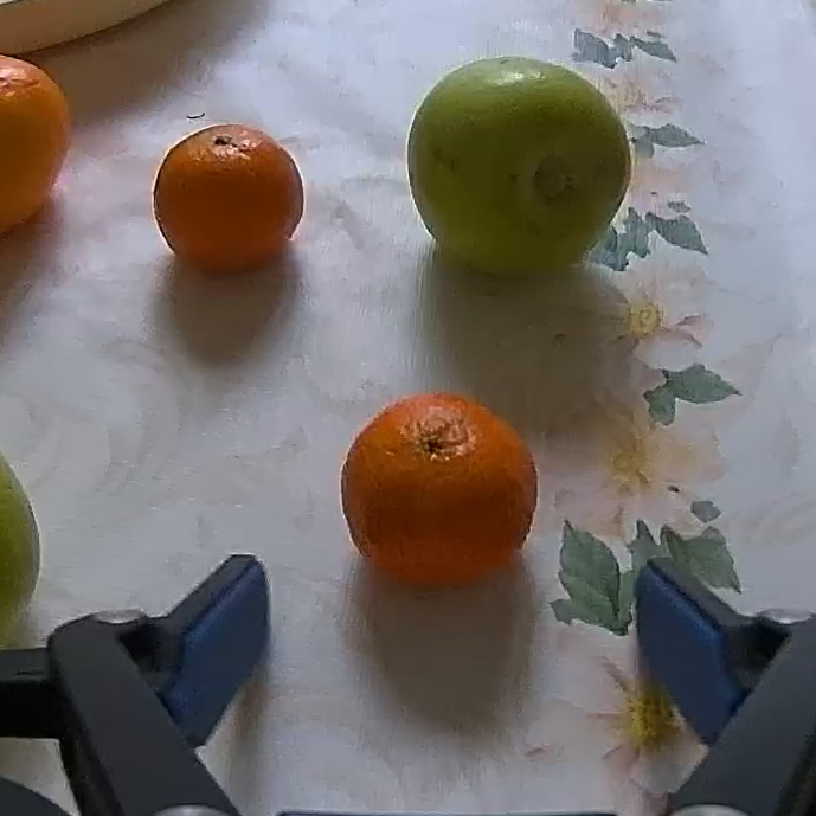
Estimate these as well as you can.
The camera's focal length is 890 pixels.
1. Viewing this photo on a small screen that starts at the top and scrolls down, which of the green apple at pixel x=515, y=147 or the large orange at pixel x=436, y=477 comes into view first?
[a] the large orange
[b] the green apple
[b] the green apple
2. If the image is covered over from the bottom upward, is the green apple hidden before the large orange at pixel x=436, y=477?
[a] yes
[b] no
[b] no
